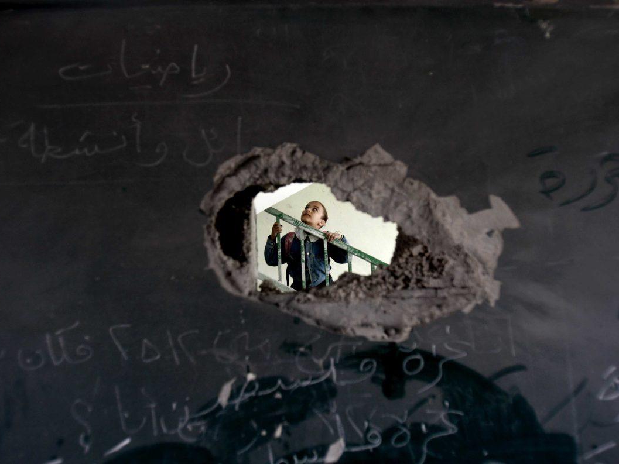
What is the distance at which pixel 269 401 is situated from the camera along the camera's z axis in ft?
6.72

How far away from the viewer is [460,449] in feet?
6.67

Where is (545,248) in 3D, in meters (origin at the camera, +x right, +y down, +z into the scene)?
(1.10, 0.08, 2.11)

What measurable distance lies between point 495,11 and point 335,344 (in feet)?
5.99

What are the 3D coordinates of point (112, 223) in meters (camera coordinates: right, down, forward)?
(-0.90, -0.04, 2.13)

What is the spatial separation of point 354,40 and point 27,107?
159 cm

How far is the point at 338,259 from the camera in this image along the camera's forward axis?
4.84 metres

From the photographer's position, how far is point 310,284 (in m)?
4.47

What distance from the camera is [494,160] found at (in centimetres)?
215

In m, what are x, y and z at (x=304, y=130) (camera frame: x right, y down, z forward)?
(-0.02, -0.48, 2.18)

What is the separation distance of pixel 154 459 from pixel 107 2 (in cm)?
217

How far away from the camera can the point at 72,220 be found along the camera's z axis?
2137 mm

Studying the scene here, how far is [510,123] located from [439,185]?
0.46 meters

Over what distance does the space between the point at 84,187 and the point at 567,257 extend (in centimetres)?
227

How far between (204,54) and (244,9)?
308 millimetres

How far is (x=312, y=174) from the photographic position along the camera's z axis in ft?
7.06

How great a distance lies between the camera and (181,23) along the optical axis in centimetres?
227

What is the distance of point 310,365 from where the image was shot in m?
2.07
